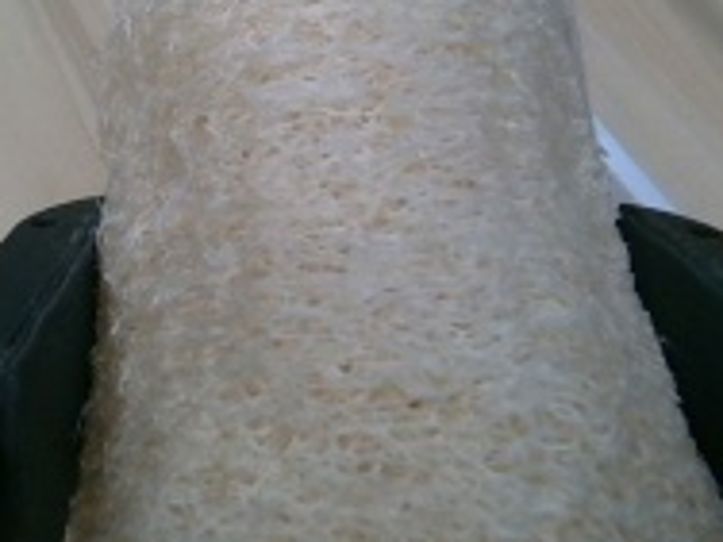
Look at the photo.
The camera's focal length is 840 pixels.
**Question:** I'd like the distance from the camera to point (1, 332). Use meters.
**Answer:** 0.068m

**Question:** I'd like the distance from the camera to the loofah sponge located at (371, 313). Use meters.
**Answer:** 0.071m

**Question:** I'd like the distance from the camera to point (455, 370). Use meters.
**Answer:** 0.069m

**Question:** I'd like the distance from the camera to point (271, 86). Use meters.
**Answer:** 0.081m

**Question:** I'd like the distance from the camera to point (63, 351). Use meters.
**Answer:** 0.077m

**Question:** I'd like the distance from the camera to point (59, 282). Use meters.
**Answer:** 0.078m

